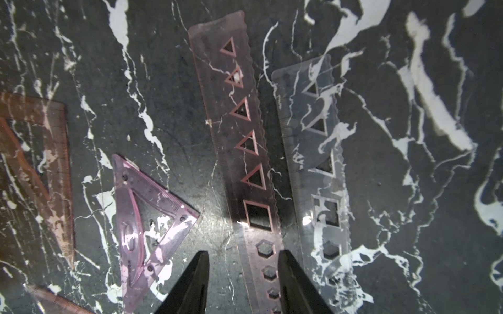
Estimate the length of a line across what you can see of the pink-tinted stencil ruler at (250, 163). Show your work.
Real size ≈ 3.1 cm
Edges: (219, 169), (268, 160)
Size in pixels = √((268 − 219)² + (169 − 160)²) = 50 px
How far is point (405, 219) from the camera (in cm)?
10.6
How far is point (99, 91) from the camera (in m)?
0.108
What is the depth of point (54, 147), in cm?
11.9
